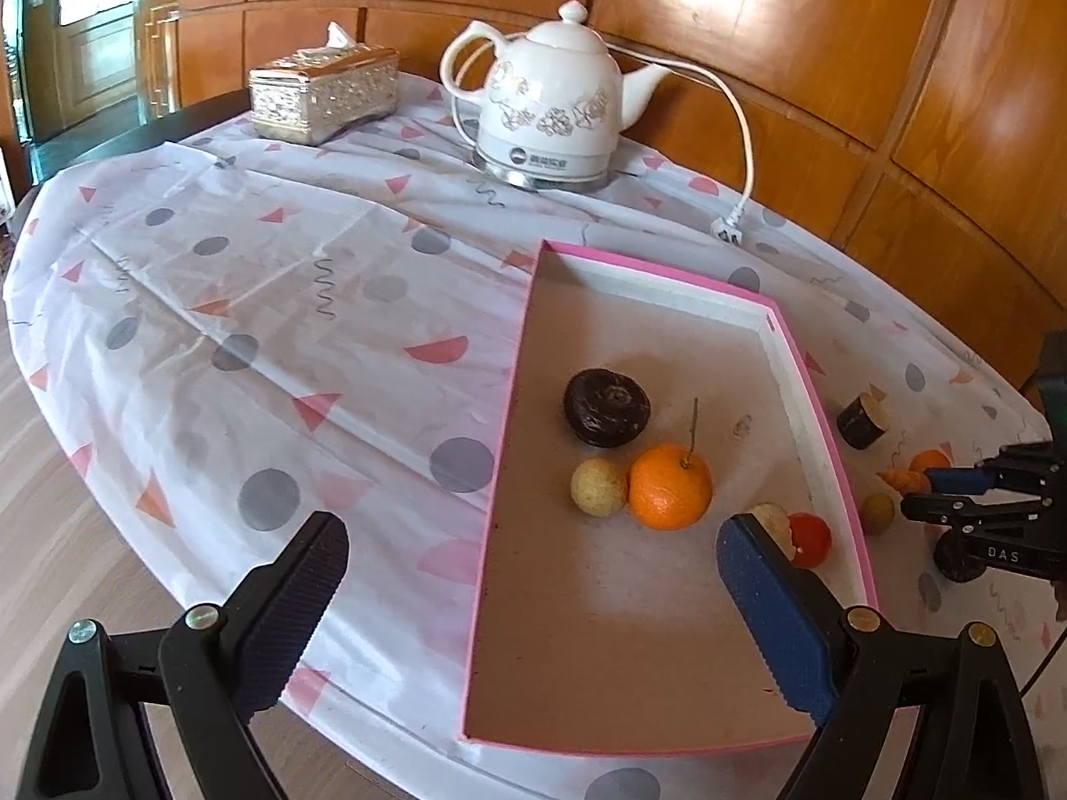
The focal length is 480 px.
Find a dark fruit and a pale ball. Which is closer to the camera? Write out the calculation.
Dark fruit: at (608, 407), depth ≈ 23.6 cm
Pale ball: at (598, 487), depth ≈ 20.4 cm
Compare the depths: 20.4 < 23.6
Closer to the camera: pale ball
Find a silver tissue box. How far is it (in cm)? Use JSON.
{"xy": [325, 89], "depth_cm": 44.0}
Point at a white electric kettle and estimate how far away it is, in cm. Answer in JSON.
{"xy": [547, 105], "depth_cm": 39.9}
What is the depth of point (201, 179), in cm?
38.8
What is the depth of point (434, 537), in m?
0.198
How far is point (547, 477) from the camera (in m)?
0.228
